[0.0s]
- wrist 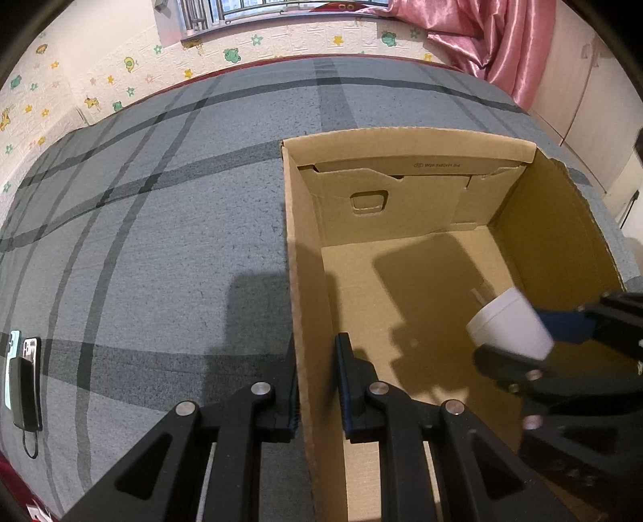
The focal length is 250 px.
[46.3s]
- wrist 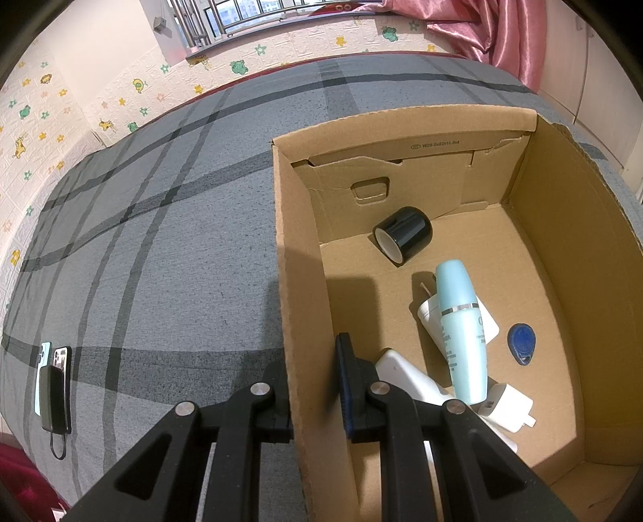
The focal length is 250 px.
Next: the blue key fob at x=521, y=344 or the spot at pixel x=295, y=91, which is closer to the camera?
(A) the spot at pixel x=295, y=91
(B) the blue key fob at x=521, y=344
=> B
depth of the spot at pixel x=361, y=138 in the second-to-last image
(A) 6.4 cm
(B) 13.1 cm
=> B
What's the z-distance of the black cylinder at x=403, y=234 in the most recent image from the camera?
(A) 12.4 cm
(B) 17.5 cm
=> B
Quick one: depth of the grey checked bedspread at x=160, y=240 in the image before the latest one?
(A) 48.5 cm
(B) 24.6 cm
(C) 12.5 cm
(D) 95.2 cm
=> B
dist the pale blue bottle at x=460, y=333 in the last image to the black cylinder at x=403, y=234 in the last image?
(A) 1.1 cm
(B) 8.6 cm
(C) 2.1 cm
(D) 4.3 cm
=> B
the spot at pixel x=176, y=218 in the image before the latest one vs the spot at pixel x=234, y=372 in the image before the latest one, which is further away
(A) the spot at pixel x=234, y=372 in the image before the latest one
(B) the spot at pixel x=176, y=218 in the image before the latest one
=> B
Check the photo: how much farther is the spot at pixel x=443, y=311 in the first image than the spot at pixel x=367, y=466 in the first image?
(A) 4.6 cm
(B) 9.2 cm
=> A
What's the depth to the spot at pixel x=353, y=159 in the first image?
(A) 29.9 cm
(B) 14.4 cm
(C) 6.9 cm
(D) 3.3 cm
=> B
